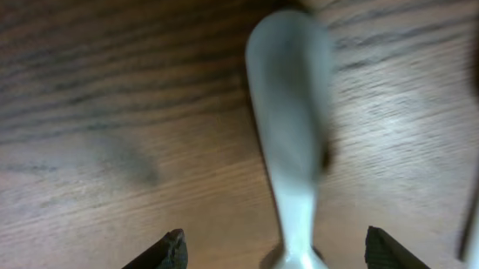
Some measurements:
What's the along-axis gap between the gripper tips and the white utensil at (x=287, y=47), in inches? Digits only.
0.3
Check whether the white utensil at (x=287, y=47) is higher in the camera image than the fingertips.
yes
